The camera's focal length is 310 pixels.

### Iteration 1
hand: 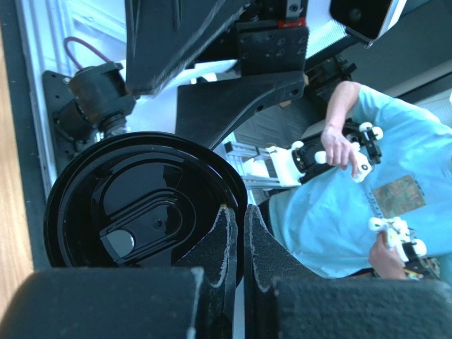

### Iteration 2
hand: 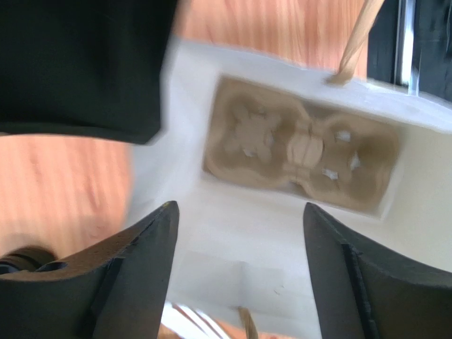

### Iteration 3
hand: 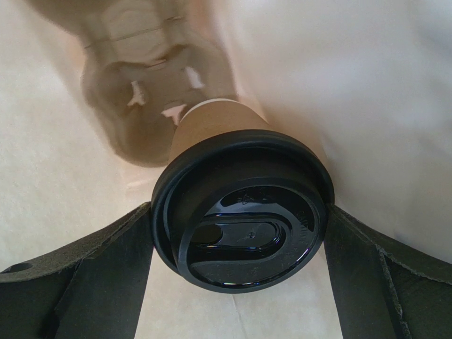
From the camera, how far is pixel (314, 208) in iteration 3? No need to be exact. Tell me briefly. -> Roughly 128mm from the viewpoint.
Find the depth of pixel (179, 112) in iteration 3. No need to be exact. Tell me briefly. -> It's 227mm away.
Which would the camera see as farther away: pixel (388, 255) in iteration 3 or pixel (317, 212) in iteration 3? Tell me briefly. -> It's pixel (317, 212) in iteration 3.
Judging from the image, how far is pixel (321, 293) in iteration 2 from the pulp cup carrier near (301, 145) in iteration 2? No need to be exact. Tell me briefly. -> Somewhere around 275mm.
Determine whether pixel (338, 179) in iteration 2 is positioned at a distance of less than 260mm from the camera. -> No
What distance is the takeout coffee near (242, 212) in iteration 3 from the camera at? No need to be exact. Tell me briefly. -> That's 124mm.
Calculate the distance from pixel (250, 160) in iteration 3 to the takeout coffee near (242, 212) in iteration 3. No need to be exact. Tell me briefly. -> 22mm or so.
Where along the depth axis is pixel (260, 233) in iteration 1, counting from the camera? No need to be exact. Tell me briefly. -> 101mm or so.
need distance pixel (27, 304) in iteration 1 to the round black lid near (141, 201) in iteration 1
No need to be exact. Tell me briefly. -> Approximately 122mm.
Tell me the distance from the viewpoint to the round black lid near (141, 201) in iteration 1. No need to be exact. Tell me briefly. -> I'd estimate 152mm.
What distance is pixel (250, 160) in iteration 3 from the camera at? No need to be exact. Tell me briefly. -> 120mm or so.
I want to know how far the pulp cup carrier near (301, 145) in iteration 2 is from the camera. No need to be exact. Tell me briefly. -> It's 370mm away.
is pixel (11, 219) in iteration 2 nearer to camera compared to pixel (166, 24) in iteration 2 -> No
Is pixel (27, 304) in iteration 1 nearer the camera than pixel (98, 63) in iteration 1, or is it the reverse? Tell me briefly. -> Should be pixel (27, 304) in iteration 1.
